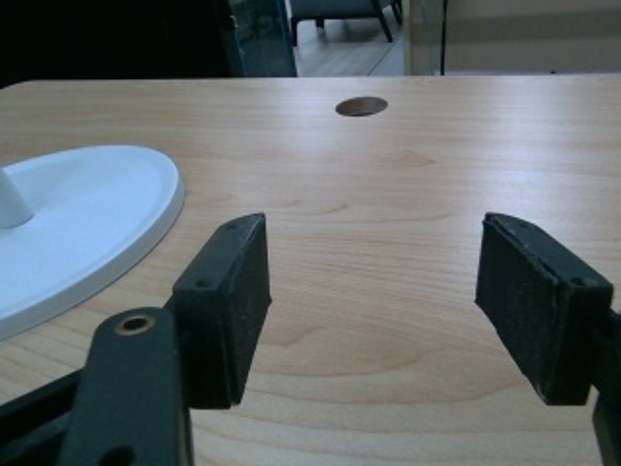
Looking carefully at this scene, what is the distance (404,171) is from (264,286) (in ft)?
0.679

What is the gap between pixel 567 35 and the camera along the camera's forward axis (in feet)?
3.939

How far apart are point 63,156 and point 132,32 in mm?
1235

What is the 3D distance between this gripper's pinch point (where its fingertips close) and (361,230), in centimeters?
13.3

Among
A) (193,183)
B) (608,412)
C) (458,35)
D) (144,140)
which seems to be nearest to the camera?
(608,412)

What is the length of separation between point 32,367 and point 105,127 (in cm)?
30.6

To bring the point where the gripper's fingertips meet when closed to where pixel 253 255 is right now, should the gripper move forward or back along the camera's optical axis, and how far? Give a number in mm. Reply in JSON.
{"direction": "back", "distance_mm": 19}

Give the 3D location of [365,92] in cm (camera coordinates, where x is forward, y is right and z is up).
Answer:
(42.1, 5.7, 14.2)

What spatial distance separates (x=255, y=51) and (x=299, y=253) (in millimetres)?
1736

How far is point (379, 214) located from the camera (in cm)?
25.4

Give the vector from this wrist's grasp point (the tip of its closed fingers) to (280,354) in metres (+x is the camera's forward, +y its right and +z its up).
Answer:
(0.073, -0.032, -0.046)

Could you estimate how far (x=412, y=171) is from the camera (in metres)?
0.286

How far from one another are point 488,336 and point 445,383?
3.0 centimetres

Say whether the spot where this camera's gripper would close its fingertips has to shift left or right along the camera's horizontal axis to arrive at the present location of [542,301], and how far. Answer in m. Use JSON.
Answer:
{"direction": "right", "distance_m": 0.023}

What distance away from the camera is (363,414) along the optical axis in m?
0.155

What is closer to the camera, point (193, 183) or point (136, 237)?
point (136, 237)

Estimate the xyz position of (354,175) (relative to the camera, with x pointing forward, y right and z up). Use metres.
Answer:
(0.295, 0.031, 0.040)

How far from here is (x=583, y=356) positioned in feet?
0.227

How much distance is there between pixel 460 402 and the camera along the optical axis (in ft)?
0.497

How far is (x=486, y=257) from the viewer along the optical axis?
0.098m

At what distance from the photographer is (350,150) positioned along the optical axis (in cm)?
32.6

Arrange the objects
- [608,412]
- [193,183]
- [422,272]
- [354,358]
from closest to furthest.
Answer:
[608,412], [354,358], [422,272], [193,183]

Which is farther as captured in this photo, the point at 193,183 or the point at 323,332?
the point at 193,183

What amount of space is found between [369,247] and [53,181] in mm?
254

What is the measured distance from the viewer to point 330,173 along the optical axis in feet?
0.988

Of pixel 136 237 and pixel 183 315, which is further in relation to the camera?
pixel 136 237

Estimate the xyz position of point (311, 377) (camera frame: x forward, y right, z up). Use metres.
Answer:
(0.172, 0.001, -0.059)
